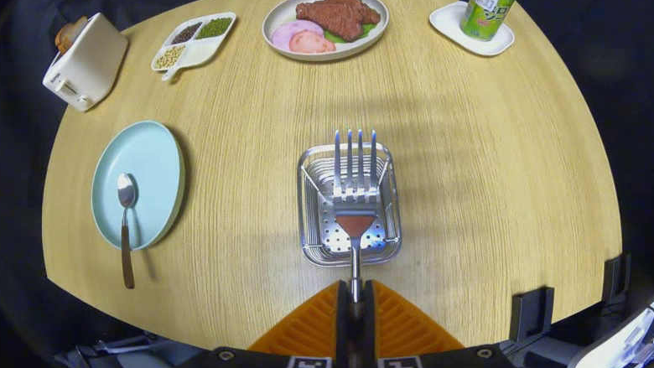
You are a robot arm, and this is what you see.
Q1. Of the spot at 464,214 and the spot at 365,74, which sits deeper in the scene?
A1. The spot at 365,74.

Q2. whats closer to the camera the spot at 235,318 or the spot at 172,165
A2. The spot at 235,318.

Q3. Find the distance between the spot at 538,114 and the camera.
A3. ~30.4 cm.

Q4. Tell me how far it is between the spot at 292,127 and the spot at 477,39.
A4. ~34.9 cm.

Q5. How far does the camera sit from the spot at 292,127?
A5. ~34.3 cm.

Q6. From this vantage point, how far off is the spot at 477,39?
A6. ~34.6 cm.

